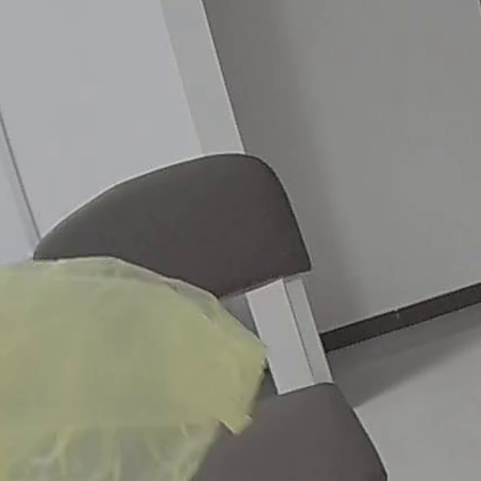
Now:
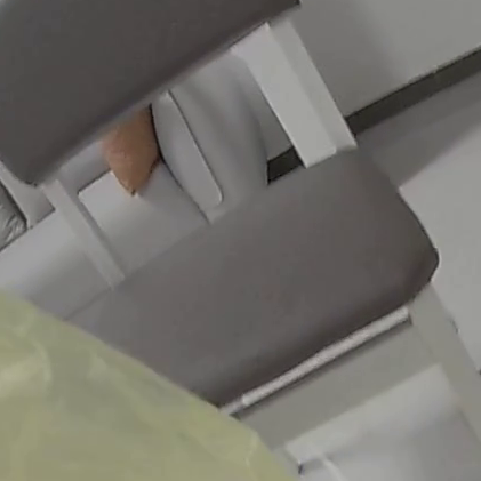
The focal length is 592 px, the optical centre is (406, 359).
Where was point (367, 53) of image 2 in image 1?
[341, 280]
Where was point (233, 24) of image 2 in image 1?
[255, 276]
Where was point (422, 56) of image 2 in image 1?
[389, 294]
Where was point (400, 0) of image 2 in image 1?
[377, 244]
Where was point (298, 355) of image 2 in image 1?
out of view
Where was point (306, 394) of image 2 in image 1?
out of view
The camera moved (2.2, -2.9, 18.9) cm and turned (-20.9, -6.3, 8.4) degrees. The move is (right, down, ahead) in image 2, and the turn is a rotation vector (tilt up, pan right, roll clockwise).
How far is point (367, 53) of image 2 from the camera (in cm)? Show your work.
In image 1: (341, 280)
Lens distortion: too large to triangulate
Depth ≈ 204.3 cm
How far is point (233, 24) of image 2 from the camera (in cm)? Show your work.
In image 1: (255, 276)
Lens distortion: too large to triangulate
Depth ≈ 56.3 cm
